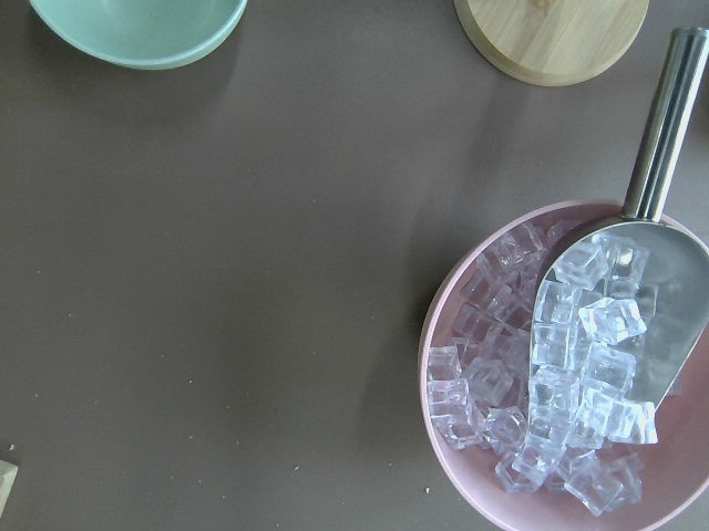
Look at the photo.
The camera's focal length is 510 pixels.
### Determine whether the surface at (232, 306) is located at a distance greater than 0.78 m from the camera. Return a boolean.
false

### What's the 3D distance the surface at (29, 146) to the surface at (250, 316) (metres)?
It's about 0.185 m.

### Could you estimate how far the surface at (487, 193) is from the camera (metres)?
That's 0.376 m.

